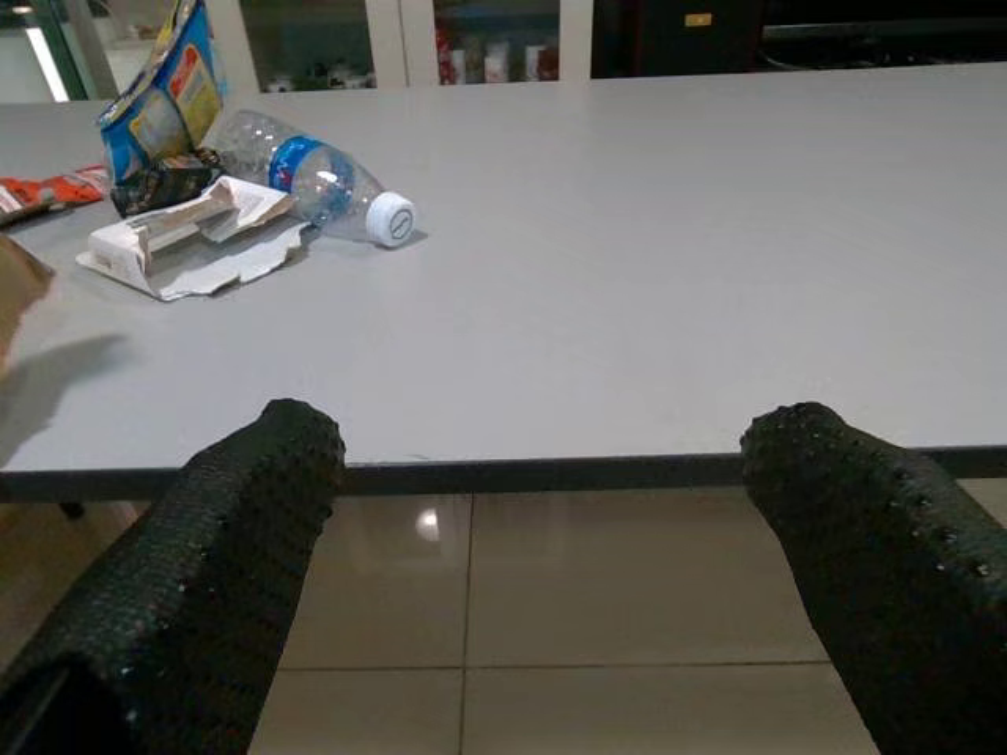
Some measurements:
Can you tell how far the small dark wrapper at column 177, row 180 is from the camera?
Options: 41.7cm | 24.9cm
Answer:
41.7cm
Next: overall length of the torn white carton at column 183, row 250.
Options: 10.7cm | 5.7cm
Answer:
10.7cm
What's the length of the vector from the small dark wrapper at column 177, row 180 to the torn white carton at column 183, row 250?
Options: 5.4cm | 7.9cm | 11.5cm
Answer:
7.9cm
